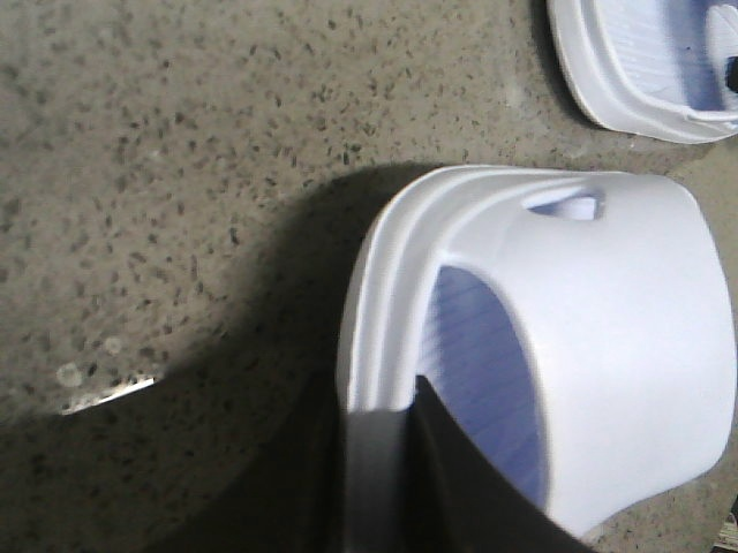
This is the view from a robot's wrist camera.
closer to camera (the point at (x=241, y=75) vs the point at (x=717, y=274))	the point at (x=241, y=75)
the point at (x=330, y=86) distance from viewpoint	15.9 centimeters
the point at (x=149, y=48) vs the point at (x=503, y=499) depth delta	5.1 centimeters
the point at (x=287, y=184) vs the point at (x=578, y=152) farther	the point at (x=578, y=152)
the point at (x=330, y=86) → the point at (x=287, y=184) length	3.3 centimeters
distance between the point at (x=578, y=152) and the point at (x=149, y=48)	19.7 centimeters
